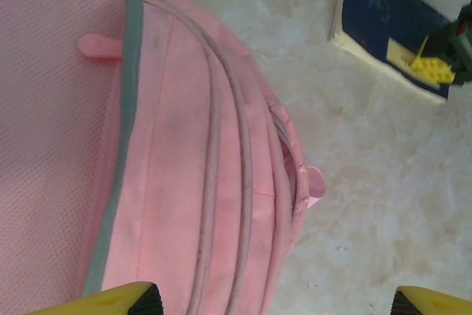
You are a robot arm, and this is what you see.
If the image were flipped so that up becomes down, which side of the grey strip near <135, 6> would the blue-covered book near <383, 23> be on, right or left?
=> right
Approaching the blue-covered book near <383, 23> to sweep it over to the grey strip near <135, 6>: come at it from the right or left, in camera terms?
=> right
